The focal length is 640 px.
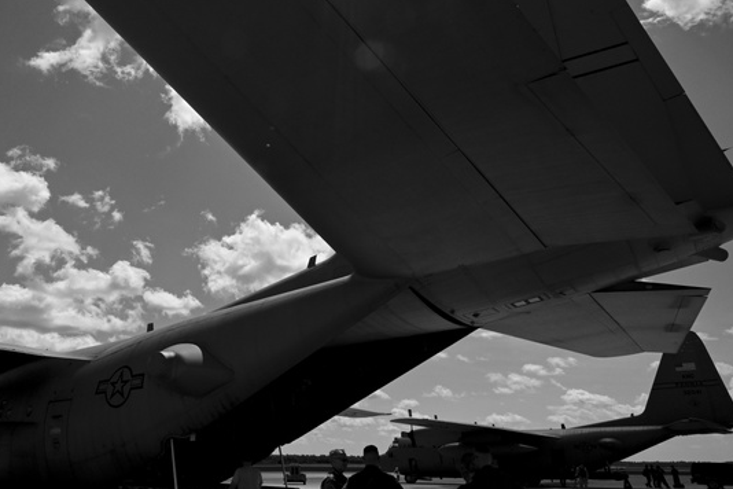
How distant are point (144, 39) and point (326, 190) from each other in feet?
6.15

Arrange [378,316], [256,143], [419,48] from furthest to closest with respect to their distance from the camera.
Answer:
1. [378,316]
2. [256,143]
3. [419,48]

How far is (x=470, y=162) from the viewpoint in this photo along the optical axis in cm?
474

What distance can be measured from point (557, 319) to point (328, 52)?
17.8ft

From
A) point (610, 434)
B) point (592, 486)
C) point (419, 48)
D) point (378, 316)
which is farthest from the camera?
point (592, 486)

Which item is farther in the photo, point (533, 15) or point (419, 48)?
point (533, 15)

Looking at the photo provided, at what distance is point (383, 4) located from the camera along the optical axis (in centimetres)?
382

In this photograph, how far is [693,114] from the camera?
18.1ft

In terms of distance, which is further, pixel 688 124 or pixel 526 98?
pixel 688 124

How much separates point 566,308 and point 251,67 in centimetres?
528

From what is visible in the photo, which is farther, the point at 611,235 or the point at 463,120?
the point at 611,235

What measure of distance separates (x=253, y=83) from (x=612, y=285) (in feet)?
16.2

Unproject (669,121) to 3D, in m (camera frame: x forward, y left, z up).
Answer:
(5.60, -2.28, 0.94)

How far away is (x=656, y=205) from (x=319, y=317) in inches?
152

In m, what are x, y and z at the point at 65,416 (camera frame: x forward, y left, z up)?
(9.51, 4.79, -2.76)

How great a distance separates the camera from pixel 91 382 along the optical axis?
952 centimetres

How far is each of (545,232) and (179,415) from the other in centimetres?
545

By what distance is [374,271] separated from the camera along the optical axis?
22.2 ft

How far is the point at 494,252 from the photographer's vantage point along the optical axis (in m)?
5.72

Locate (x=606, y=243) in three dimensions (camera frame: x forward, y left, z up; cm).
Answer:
(649, -213, -1)

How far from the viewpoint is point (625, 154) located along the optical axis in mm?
4463

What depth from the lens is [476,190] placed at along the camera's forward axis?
197 inches

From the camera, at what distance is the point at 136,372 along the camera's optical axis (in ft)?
29.5
